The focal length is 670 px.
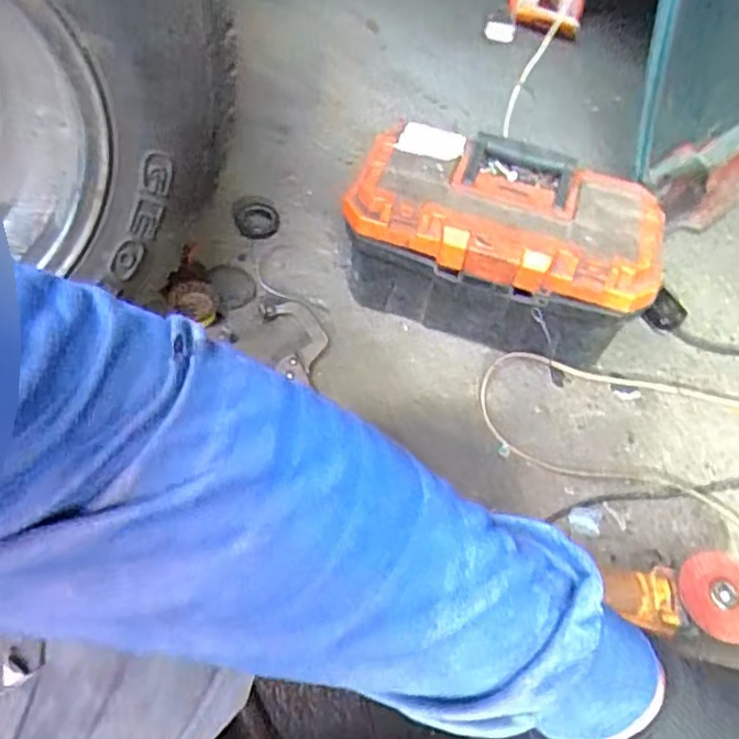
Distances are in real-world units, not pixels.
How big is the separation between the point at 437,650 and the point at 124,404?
0.143 metres

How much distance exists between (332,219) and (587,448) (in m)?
0.532

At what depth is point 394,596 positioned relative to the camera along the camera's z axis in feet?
0.784

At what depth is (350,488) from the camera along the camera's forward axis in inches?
9.18

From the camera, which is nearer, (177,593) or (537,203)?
(177,593)

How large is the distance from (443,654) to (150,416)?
0.139m

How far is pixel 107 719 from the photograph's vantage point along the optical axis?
0.277 meters

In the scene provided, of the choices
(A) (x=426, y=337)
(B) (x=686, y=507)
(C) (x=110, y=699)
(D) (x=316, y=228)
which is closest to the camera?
(C) (x=110, y=699)

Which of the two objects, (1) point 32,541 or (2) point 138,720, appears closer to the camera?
(1) point 32,541

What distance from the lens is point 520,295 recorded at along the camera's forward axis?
0.823m

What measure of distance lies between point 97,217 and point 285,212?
383 millimetres

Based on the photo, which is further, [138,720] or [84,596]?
[138,720]

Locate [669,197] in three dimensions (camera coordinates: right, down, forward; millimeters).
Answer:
(483, -278, 1076)

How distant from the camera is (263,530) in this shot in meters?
0.220

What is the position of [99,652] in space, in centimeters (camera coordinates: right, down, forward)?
(-10.9, 11.4, 26.9)

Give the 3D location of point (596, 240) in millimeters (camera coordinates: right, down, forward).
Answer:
(272, -155, 799)

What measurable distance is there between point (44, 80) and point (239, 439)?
512mm

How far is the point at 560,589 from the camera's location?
27.0 cm

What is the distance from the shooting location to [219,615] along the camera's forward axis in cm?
23.1

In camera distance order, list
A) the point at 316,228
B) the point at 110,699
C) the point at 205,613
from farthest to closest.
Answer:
the point at 316,228 > the point at 110,699 > the point at 205,613

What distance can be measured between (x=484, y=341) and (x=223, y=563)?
73.2 cm

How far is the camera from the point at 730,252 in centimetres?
111.5

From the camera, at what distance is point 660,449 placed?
866 millimetres
